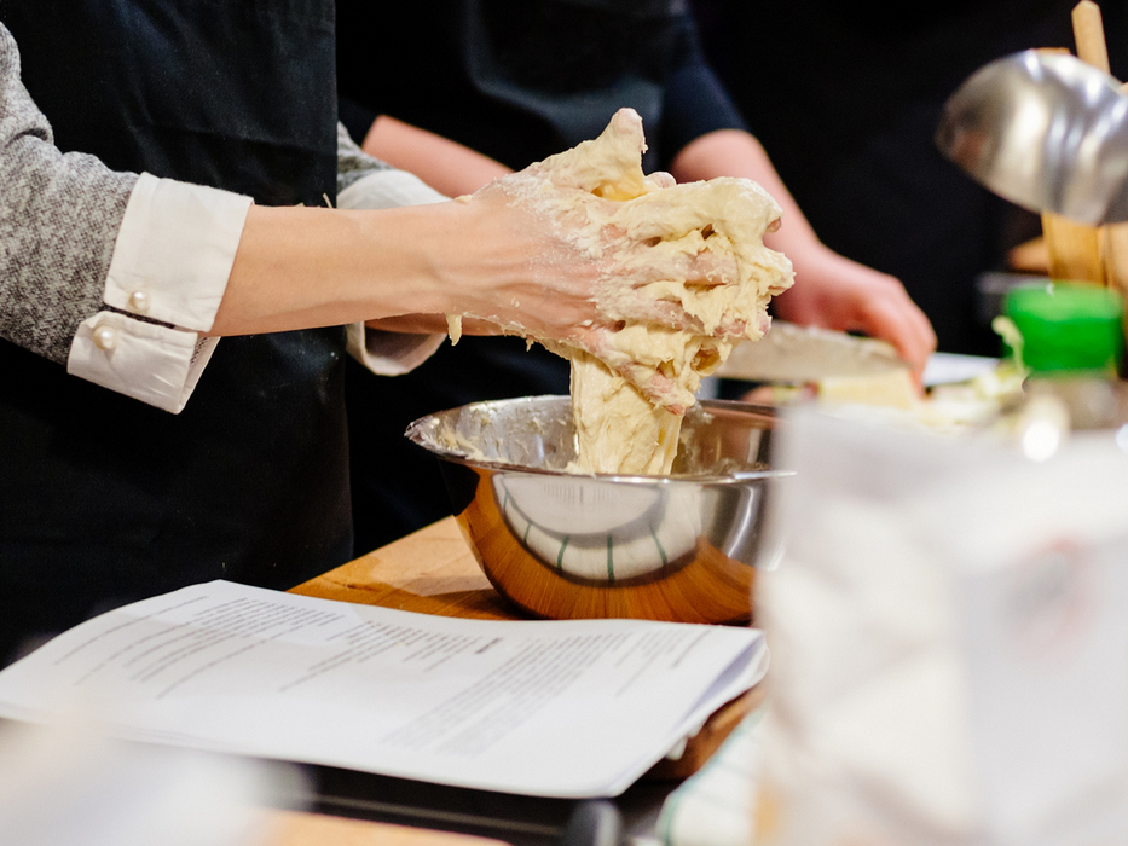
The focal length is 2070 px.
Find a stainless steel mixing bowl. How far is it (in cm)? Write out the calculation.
Location: (608, 516)
Opposite edges: (408, 434), (761, 537)
Size in pixels = sqrt((761 - 408)^2 + (537 - 434)^2) = 368 px
Actual size: about 20.1 cm
Distance = focal length * actual size / size in pixels = 2070 * 20.1 / 368 = 113.1 cm
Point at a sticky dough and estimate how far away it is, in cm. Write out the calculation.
Location: (660, 282)
Opposite edges: (635, 114), (643, 470)
Size in pixels = sqrt((643 - 635)^2 + (470 - 114)^2) = 356 px
Actual size: about 19.5 cm
Distance = focal length * actual size / size in pixels = 2070 * 19.5 / 356 = 113.4 cm
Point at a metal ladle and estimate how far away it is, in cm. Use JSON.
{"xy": [1060, 152], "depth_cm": 75.5}
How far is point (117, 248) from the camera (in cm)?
111.8
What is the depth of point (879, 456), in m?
0.670
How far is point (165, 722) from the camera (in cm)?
96.0
